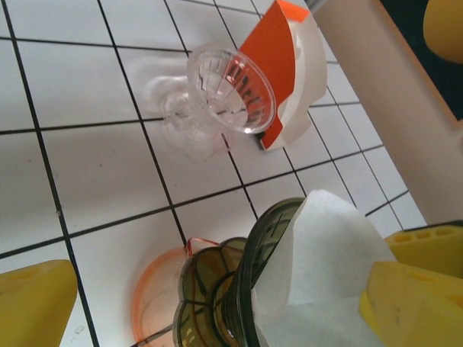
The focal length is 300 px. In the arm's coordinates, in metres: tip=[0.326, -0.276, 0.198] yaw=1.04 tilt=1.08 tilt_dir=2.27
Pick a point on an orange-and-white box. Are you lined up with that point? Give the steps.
Orange-and-white box: pixel (291, 72)
Going straight down, the gripper lands at: (91, 312)
Gap right in the image ≈ 0.140 m
Gap up in the image ≈ 0.236 m
Image right, in the arm's axes = (cos(yaw), sin(yaw)) = (cos(1.04), sin(1.04)) = (0.506, 0.862)
Image up, in the arm's axes = (-sin(yaw), cos(yaw)) = (-0.862, 0.506)
Move = gap right × image right + gap up × image up = 0.140 × (0.506, 0.862) + 0.236 × (-0.862, 0.506) = (-0.133, 0.240) m
Target = tip + move = (0.326, -0.276) + (-0.133, 0.240) = (0.193, -0.036) m
Distance to move = √((-0.133)² + 0.240²) = 0.274 m
Lined up (within 0.02 m)? 0.274 ≥ 0.02, so no
